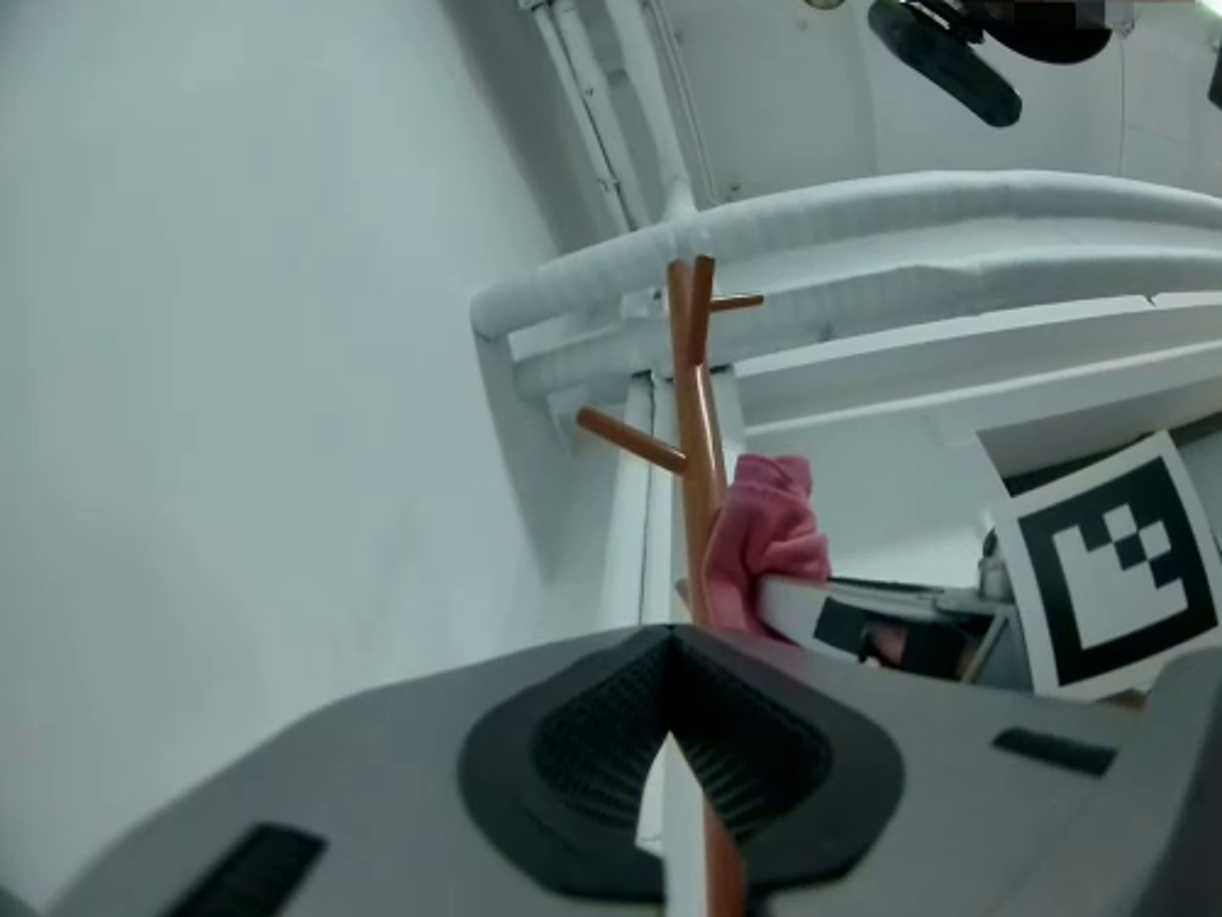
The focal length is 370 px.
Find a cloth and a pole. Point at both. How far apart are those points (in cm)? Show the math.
Cloth: at (762, 535), depth ≈ 18.2 cm
Pole: at (696, 435), depth ≈ 25.1 cm
Gap across the image ≈ 6.2 cm
Depth gap = 25.1 - 18.2 = 6.9 cm
Straight-line distance = √(gap across the image² + depth gap²) = √(6.2² + 6.9²) = 9.3 cm
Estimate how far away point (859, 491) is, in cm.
76.6
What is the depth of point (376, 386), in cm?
48.4
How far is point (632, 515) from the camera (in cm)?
64.7
